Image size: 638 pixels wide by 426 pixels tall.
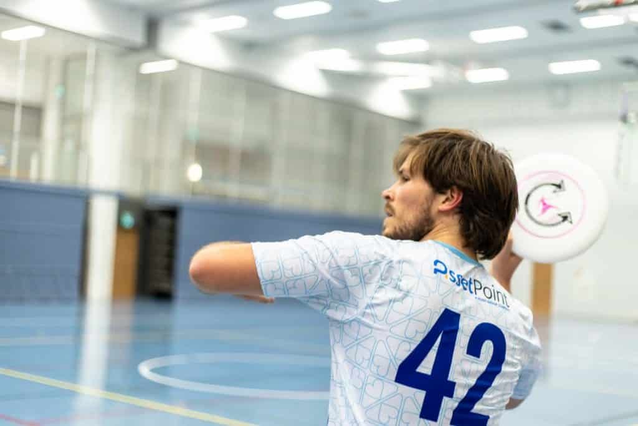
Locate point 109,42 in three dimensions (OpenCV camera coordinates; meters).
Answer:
(-6.19, -5.06, 23.80)

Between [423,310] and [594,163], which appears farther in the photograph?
[594,163]

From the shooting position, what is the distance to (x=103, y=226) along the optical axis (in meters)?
24.2

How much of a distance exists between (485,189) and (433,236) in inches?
7.7

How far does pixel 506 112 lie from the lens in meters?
32.0

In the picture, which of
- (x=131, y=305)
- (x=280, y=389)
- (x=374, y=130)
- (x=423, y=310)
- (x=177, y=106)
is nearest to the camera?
(x=423, y=310)

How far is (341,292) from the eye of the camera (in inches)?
83.1

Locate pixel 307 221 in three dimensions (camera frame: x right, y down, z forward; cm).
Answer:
(-42, 30, 2930)

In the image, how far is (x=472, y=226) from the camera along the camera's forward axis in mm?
2219

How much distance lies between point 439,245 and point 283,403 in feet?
22.0

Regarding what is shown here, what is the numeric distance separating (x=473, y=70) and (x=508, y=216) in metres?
27.3

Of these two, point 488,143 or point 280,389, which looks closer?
point 488,143

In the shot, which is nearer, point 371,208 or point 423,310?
point 423,310

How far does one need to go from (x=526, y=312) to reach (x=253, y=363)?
9721mm

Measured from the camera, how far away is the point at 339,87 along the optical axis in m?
30.9

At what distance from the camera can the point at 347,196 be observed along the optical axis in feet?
105

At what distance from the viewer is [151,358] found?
1130 cm

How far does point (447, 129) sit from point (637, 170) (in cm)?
2776

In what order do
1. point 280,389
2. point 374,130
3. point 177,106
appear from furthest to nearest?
point 374,130 > point 177,106 > point 280,389

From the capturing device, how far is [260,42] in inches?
1067

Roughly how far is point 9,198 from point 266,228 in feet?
30.7

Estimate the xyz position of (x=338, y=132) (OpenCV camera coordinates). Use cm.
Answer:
(77, -315, 3153)

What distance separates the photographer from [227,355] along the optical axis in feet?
41.0
